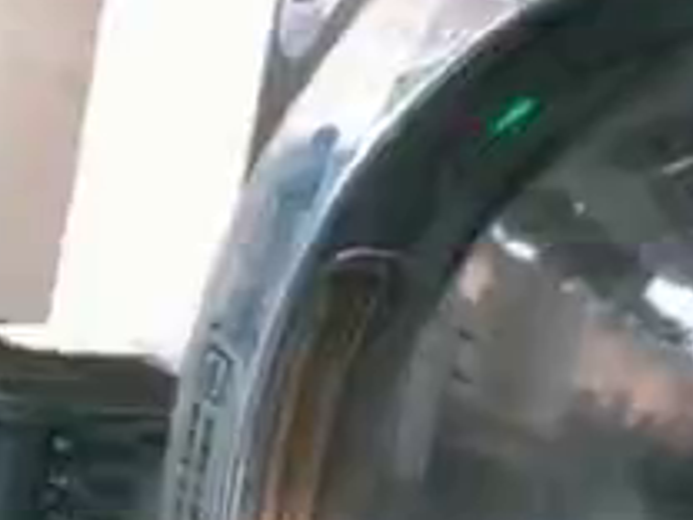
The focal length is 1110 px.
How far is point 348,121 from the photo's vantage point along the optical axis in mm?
433

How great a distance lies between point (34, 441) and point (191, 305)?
384 mm

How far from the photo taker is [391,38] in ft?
1.411

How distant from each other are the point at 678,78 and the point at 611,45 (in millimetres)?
26

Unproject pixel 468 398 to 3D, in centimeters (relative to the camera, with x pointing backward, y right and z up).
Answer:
(-44.8, 5.0, -5.7)

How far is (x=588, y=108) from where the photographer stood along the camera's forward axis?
0.405 m

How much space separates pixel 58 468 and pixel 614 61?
4.828 ft

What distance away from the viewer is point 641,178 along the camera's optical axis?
406mm

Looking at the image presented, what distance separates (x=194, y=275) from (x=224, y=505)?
150.3cm

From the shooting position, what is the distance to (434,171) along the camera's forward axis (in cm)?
42.6

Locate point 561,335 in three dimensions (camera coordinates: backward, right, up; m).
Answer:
(-0.429, 0.085, -0.030)

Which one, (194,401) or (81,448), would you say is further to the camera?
(81,448)

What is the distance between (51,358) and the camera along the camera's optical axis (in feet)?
5.932

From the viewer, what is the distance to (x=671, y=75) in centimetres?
38.5

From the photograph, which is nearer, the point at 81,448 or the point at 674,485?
the point at 674,485

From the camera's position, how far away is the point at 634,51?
1.263ft

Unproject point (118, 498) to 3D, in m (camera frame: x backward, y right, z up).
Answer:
(-1.783, -0.367, -0.387)

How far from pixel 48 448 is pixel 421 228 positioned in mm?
1366

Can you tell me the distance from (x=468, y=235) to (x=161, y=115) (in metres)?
1.694

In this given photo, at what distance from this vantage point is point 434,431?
17.87 inches
